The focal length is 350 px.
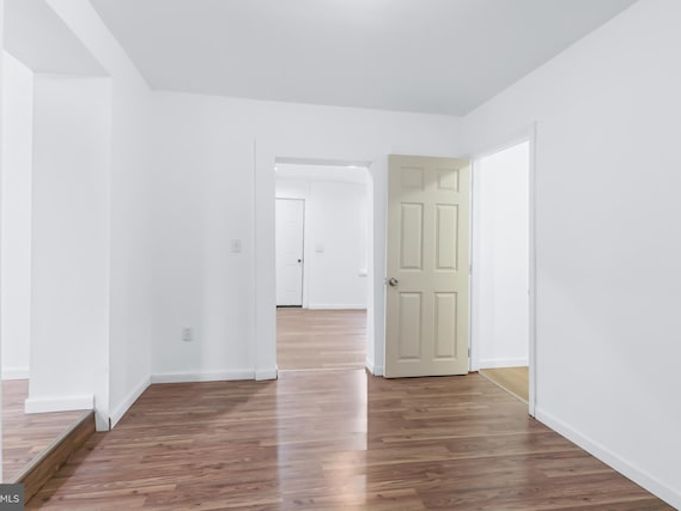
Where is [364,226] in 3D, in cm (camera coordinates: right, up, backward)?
(49, 61, -733)

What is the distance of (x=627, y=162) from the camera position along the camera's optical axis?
80.1 inches

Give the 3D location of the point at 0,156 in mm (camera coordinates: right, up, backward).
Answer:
(-1340, 391, -1295)

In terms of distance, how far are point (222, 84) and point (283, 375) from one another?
8.87ft

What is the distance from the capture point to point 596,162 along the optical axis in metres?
2.22

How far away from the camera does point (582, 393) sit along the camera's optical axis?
7.54ft

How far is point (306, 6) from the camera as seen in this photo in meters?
1.98

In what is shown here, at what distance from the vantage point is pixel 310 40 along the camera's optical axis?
7.56ft

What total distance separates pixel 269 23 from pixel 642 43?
211cm

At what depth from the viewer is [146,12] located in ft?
6.57

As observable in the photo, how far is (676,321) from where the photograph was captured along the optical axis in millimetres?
1795

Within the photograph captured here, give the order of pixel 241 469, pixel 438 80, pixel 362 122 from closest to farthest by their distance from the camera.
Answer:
pixel 241 469, pixel 438 80, pixel 362 122

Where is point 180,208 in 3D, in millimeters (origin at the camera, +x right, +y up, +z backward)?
(-1454, 422, -3051)

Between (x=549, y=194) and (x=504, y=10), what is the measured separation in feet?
4.08

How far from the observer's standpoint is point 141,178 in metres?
2.79

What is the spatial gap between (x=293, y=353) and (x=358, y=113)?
107 inches

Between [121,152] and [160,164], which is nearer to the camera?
[121,152]

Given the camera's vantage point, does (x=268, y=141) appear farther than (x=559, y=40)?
Yes

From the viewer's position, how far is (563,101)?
2467 millimetres

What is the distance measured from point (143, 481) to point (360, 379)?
1970 millimetres

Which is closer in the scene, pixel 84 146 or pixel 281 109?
pixel 84 146

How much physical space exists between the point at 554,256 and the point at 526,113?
117cm

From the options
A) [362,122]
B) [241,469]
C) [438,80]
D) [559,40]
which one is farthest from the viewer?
[362,122]
